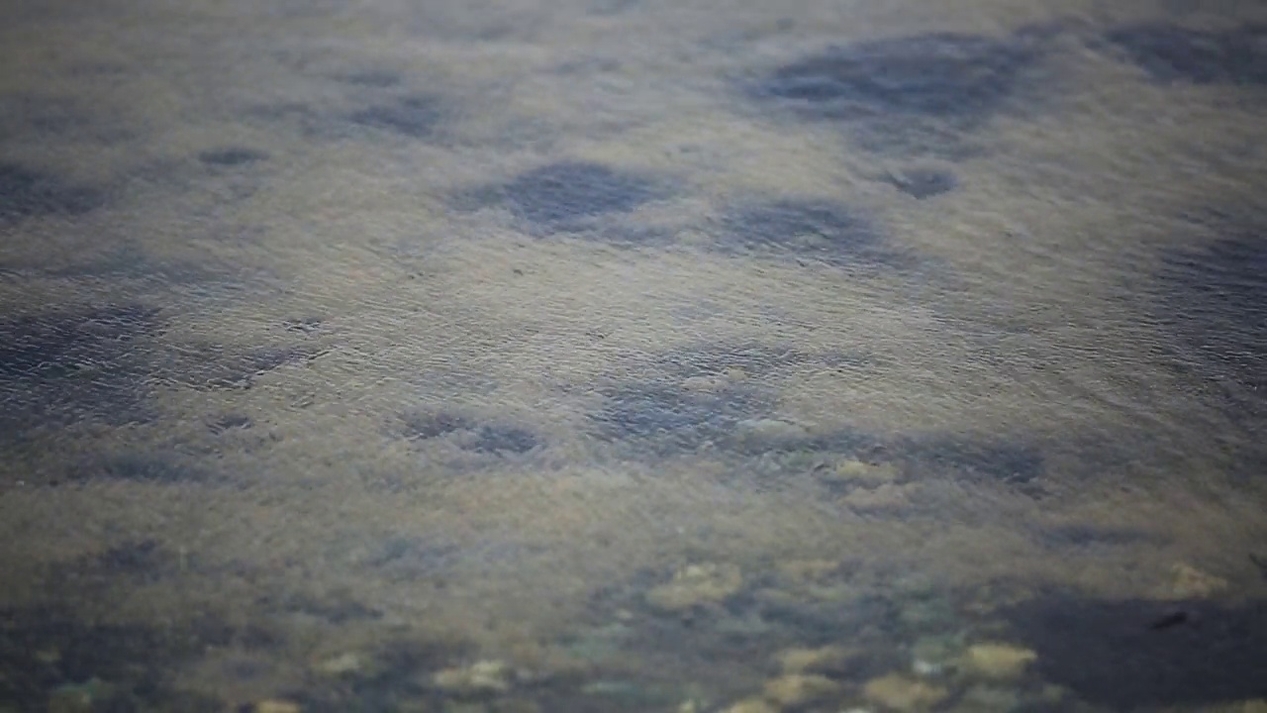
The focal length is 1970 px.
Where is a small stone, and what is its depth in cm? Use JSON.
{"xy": [697, 586], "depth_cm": 217.2}
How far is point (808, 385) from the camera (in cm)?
245.7
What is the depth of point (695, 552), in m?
2.213
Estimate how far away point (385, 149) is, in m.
3.023
